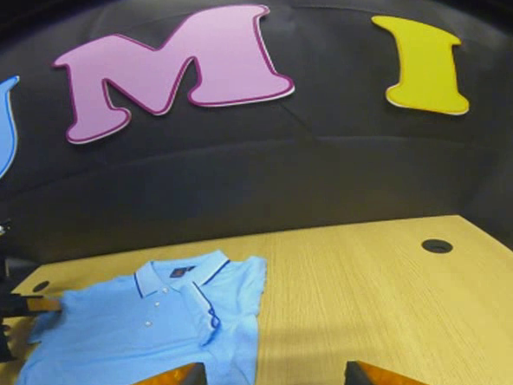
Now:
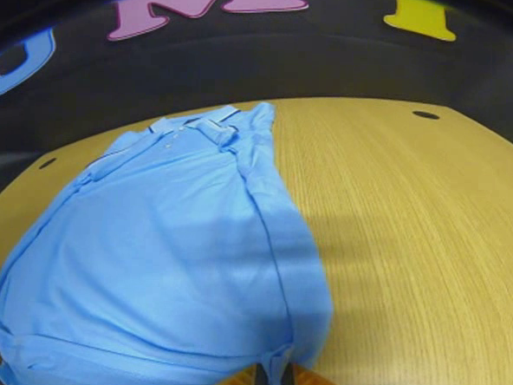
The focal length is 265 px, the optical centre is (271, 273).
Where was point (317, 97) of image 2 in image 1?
[316, 229]
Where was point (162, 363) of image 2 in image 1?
out of view
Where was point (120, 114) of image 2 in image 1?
[105, 239]
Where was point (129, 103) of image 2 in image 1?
[113, 230]
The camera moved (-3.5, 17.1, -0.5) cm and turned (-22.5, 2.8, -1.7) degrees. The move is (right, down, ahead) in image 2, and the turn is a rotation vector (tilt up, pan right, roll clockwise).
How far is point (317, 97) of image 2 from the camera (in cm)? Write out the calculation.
Same point in image 1: (316, 229)
Lens distortion: too large to triangulate
Depth by eye: about 47.0 cm
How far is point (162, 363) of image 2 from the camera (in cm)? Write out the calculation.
Same point in image 1: out of view, so can't triangulate
Depth by eye: about 15.0 cm
